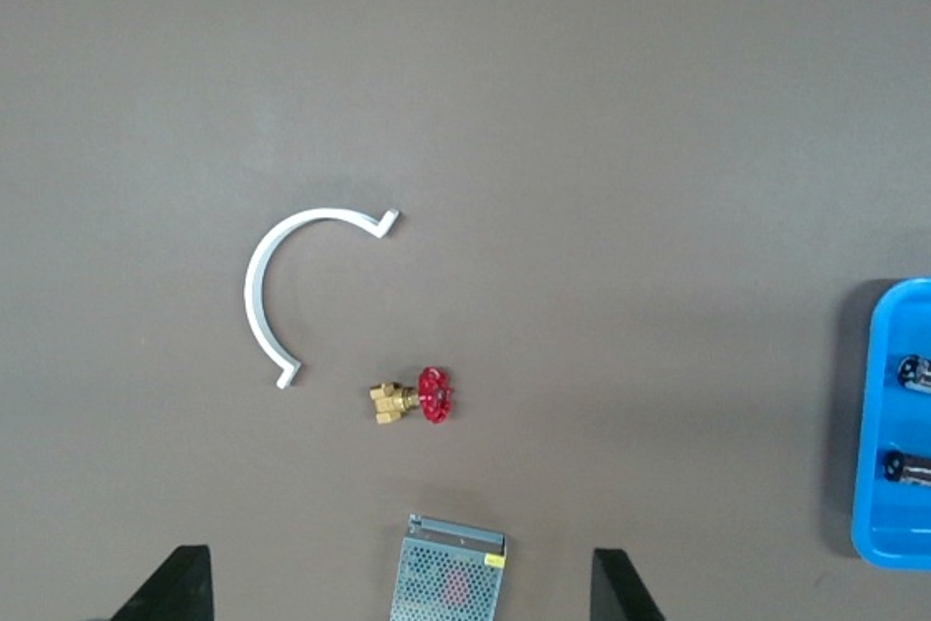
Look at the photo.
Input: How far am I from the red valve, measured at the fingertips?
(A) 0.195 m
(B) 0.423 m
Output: B
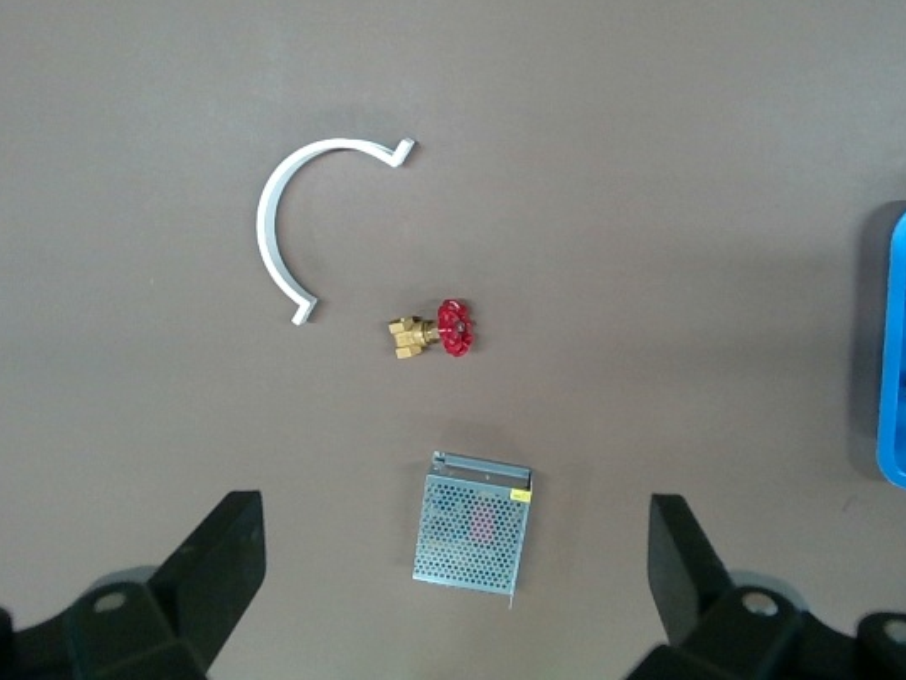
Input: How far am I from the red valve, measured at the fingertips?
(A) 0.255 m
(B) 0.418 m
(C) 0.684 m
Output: B
